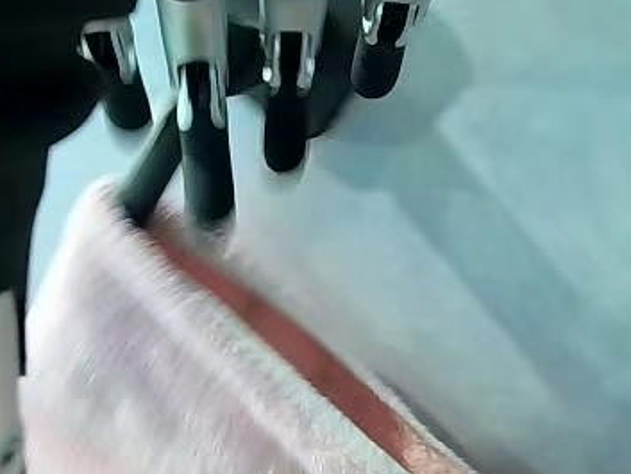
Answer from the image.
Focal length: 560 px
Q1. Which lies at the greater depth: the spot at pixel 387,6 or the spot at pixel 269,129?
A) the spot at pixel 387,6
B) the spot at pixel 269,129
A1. B) the spot at pixel 269,129

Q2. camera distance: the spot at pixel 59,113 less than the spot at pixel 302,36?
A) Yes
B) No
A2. A) Yes

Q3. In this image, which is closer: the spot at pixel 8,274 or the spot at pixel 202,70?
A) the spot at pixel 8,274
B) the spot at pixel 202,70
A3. A) the spot at pixel 8,274

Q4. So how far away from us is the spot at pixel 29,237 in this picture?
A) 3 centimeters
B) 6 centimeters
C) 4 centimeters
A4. B) 6 centimeters

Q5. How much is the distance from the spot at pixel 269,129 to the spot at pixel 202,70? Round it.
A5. 3 centimeters

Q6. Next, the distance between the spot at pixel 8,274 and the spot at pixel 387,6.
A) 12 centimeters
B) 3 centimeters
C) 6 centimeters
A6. A) 12 centimeters

